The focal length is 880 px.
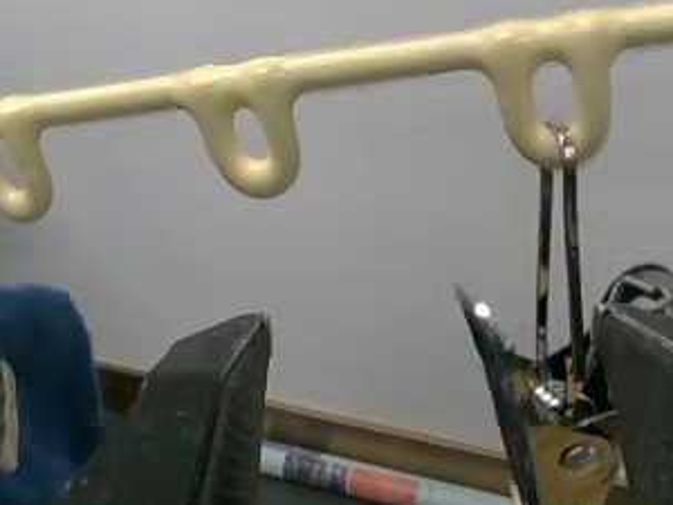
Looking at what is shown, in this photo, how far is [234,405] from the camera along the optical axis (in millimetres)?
82

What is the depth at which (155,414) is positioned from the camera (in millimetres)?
78

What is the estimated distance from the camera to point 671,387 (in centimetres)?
8.4

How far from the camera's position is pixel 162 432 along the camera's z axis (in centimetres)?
7.5

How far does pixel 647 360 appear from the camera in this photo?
0.092 meters
